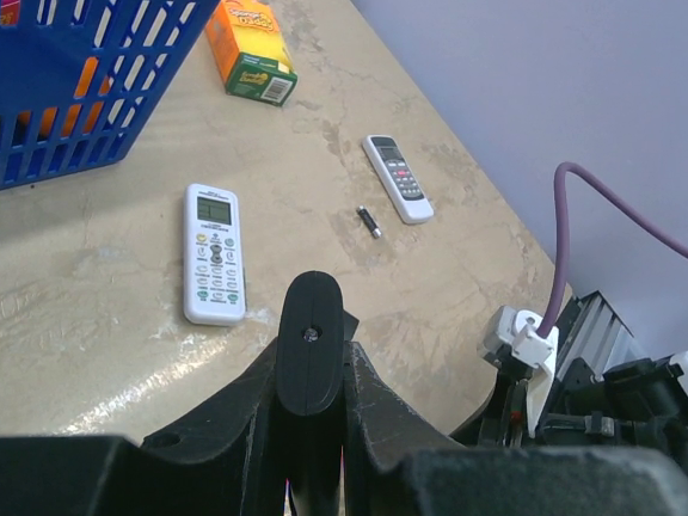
Question: From where this photo was taken, how far away is the spot at (387, 104)? Report lengths in inches.
Answer: 28.5 inches

Question: Which is farther away in this picture, the spot at (170, 16) or the spot at (137, 388)?
Answer: the spot at (137, 388)

Question: i need the depth for the spot at (60, 42)
Report lengths in inches.
Answer: 9.8 inches

Question: distance camera the spot at (289, 245)
Report lengths in inches.
Answer: 18.6 inches

